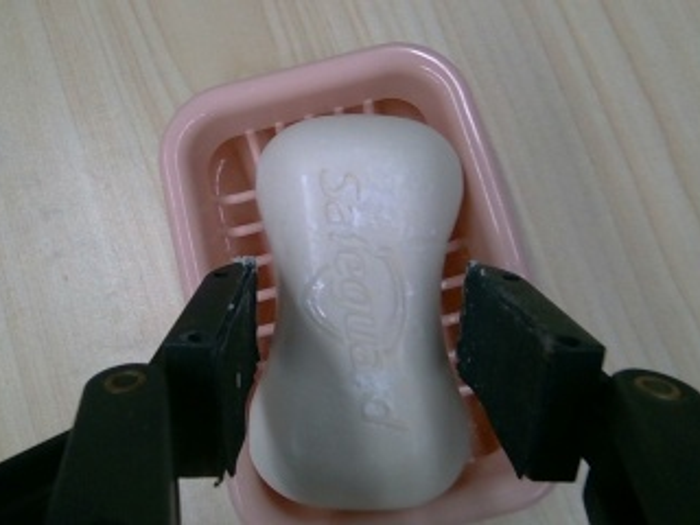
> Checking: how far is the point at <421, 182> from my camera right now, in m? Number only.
0.089
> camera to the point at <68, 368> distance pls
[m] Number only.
0.145
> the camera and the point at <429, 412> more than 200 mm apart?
no
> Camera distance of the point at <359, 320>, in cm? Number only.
8.4
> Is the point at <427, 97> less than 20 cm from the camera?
yes
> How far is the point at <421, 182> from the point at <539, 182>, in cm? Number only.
8.7
